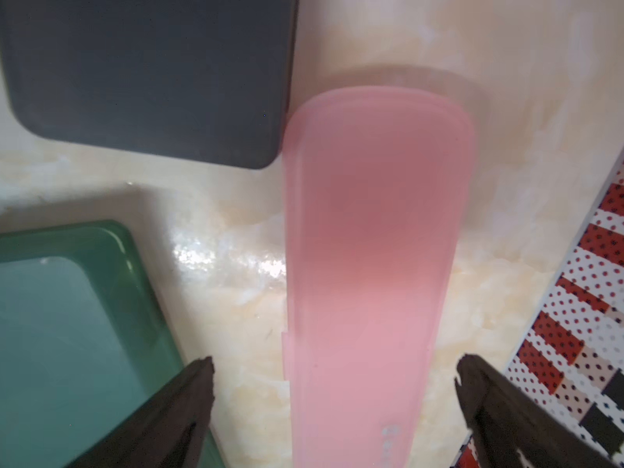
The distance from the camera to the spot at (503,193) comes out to 12.4 cm.
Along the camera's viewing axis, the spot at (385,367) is 15.5 cm out.
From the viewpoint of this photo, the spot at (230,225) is 11.8 cm away.
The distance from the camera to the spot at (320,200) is 11.3 cm.
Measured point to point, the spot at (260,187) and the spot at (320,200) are 2.6 cm apart.
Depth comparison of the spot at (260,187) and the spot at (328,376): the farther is the spot at (328,376).
